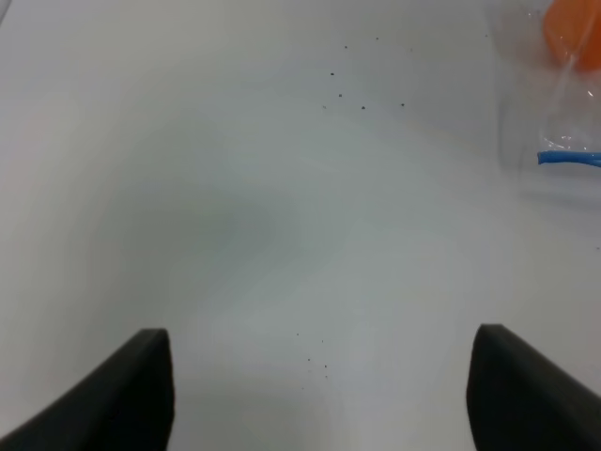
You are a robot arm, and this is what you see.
- What's the camera's distance to the spot at pixel <78, 68>, in cm? No need to be exact. Digits only.
= 46
- Distance from camera to the spot at pixel <242, 169>: does it exceed 20 centimetres? Return a boolean.
= True
- Checking: how far is the spot at pixel <45, 114> from my camera right now, in cm? No need to be exact. Digits only.
= 43
- Camera-to-spot at pixel <397, 43> range, in cm? No need to be exact. Digits only.
= 46
